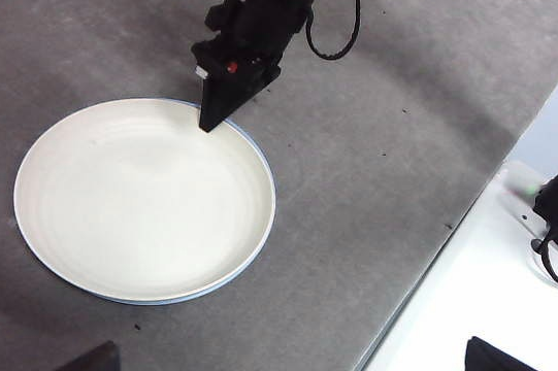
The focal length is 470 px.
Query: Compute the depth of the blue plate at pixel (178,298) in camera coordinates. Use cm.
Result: About 37 centimeters from the camera.
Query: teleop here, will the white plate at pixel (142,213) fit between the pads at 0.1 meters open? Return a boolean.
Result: False
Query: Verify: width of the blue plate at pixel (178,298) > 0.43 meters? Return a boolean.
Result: False
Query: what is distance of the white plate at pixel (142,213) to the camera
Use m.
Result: That's 0.41 meters.
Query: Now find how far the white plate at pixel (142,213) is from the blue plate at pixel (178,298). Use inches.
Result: Close to 3 inches.
